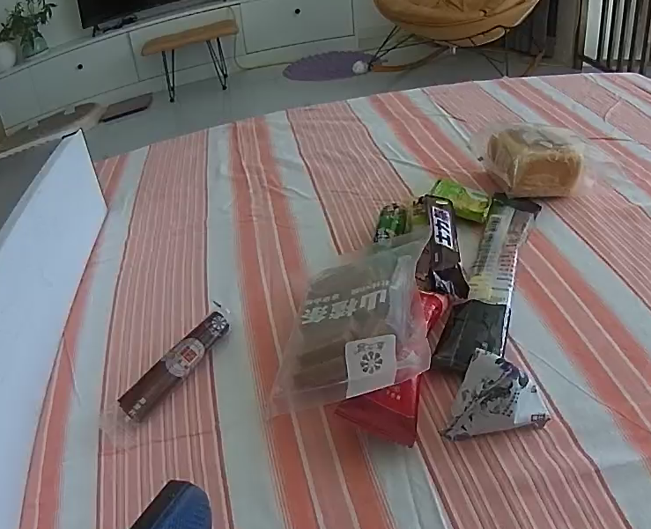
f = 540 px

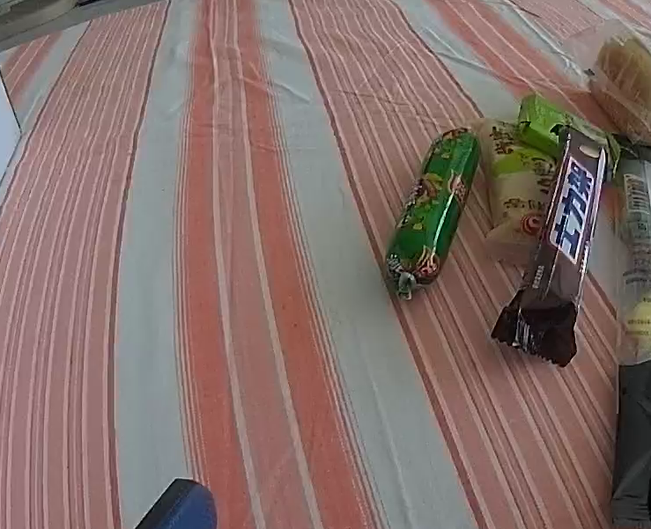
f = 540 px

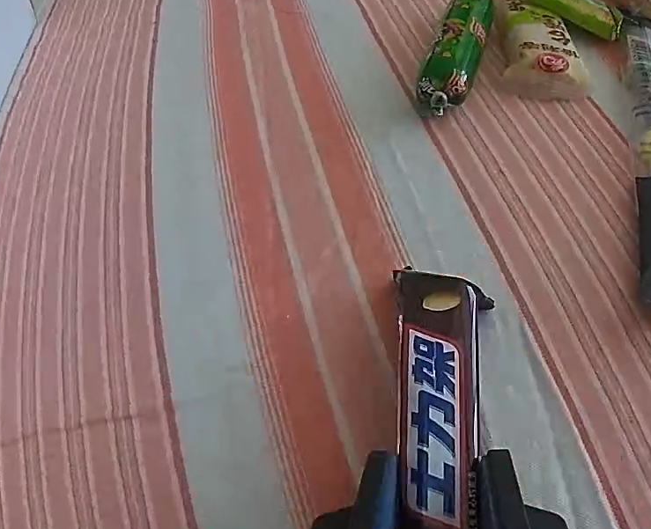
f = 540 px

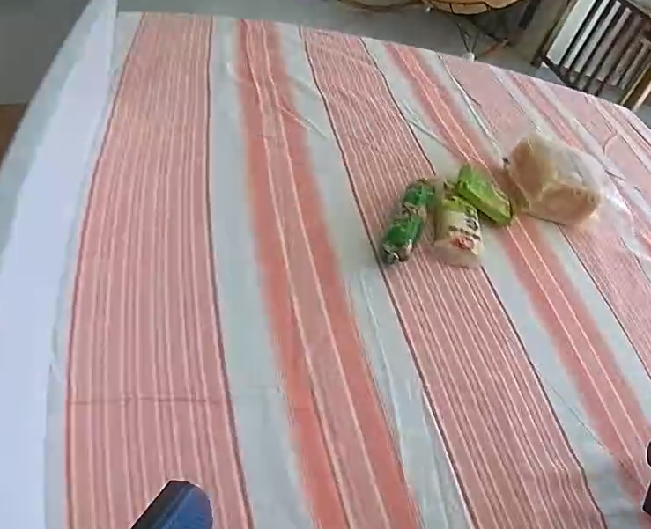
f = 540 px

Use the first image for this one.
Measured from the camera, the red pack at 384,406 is 27 cm away.
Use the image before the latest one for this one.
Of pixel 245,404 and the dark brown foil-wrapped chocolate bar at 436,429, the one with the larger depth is pixel 245,404.
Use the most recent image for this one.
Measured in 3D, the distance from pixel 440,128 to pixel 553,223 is 15 cm.
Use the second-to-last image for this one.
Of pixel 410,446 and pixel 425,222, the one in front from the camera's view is pixel 410,446.
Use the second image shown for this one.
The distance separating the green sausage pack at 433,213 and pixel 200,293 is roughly 9 cm.
